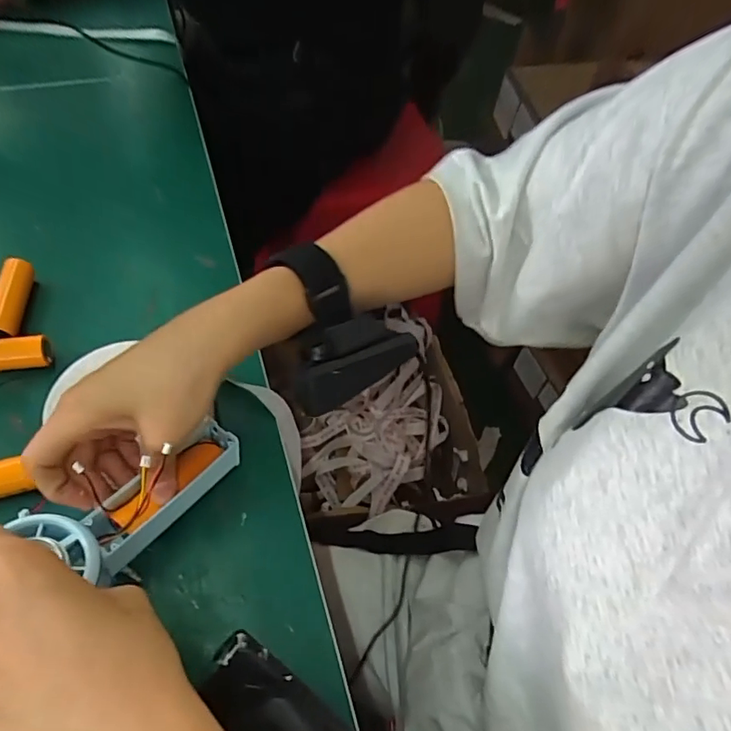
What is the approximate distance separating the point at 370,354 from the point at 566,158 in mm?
139

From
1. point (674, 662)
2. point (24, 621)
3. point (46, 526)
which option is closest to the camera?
point (24, 621)

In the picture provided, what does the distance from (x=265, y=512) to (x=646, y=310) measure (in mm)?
226

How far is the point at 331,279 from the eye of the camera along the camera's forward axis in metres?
0.286

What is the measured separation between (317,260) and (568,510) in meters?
0.174

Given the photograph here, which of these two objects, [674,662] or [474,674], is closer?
[674,662]

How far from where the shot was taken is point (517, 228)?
31.9cm

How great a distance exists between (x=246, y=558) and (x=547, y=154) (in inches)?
11.07

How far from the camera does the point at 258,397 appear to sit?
0.343 meters

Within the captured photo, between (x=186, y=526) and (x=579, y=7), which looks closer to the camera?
(x=186, y=526)

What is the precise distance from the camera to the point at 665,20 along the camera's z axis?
1.198 meters

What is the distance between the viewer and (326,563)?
0.521 m

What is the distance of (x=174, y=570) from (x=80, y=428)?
10.0cm

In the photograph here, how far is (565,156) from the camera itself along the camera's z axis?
0.956ft

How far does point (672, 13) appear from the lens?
1198 mm

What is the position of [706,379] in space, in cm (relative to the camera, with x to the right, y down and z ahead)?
(12.2, 0.7, 20.2)

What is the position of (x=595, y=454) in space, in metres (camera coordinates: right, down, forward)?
(0.095, 0.039, 0.224)

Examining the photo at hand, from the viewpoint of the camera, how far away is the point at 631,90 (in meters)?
0.269

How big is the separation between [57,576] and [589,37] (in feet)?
4.427

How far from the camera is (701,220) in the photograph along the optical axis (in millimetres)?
242

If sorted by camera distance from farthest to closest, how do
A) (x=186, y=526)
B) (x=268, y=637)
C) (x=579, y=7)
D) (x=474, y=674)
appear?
(x=579, y=7)
(x=474, y=674)
(x=186, y=526)
(x=268, y=637)

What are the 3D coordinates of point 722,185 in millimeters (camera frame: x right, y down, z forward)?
(139, -68, 231)

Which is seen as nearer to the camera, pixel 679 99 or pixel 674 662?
pixel 674 662
